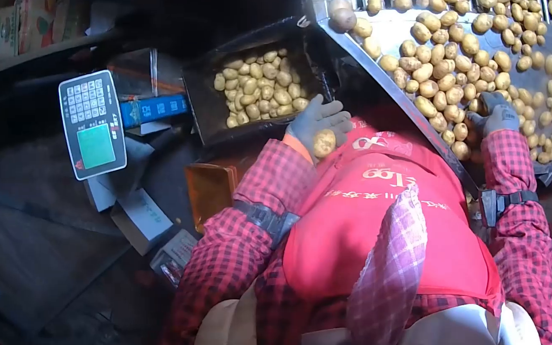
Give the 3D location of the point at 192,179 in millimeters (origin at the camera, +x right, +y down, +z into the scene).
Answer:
(-316, 32, 938)

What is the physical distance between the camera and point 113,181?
5.307 ft

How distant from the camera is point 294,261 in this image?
242 millimetres

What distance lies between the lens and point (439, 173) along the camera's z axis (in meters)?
0.452

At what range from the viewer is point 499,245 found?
27.9 centimetres

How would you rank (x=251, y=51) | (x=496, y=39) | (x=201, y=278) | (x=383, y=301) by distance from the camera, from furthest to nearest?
(x=251, y=51) > (x=496, y=39) > (x=201, y=278) > (x=383, y=301)

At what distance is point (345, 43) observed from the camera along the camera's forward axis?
0.436 m

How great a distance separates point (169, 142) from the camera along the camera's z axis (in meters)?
1.720

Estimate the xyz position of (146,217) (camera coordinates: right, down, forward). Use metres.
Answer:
(-1.021, 0.372, 1.832)

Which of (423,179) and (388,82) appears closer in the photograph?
(423,179)

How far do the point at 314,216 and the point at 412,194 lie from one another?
0.174 meters

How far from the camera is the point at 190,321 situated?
0.659 feet

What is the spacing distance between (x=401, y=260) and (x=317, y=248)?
12.9 cm

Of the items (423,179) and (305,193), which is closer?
(423,179)

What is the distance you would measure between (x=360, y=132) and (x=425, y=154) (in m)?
0.176

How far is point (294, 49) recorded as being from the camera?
0.755 meters

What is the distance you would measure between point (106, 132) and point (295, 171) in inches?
17.41

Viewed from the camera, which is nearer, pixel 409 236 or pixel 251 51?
pixel 409 236

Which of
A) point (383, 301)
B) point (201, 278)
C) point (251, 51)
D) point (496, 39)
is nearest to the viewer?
point (383, 301)

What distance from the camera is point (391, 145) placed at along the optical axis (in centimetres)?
53.9

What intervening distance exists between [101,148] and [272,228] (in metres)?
0.437

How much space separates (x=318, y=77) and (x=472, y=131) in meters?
0.399

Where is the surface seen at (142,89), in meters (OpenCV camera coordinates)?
(-0.677, -0.388, 1.118)
